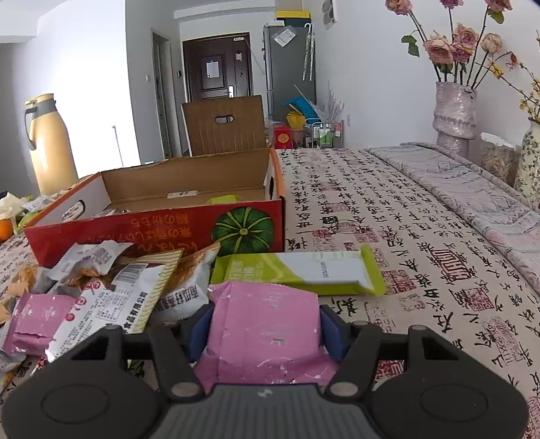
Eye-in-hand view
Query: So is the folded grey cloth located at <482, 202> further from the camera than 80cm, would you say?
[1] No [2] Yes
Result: [1]
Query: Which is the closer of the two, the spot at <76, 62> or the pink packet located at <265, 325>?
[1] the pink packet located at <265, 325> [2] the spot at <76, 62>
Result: [1]
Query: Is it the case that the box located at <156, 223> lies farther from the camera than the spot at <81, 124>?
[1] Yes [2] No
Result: [2]
